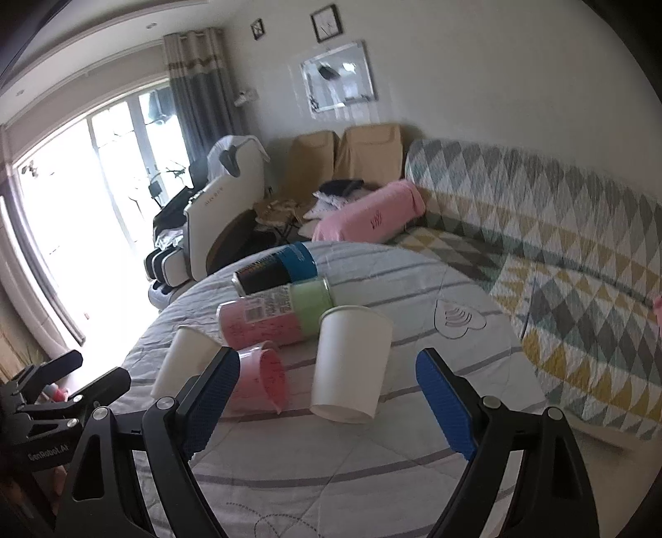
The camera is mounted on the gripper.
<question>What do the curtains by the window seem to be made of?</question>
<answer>The curtains seem to be made of fabric.</answer>
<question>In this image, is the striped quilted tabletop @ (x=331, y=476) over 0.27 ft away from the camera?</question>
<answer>yes</answer>
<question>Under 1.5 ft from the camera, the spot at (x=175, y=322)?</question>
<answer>yes</answer>
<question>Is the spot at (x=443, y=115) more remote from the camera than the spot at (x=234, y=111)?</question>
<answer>no</answer>
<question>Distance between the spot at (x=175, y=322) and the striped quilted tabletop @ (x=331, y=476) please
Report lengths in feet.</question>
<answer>roughly 1.1 ft</answer>
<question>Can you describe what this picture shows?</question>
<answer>A gripper is open over a round, cloth-covered table with cups and cans on it, in a bright living room with a patterned sofa and a massage chair.</answer>
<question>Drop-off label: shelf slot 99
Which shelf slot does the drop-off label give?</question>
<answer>Shelf slot 99</answer>
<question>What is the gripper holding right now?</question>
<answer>The gripper's jaws are open and it isn't holding anything.</answer>
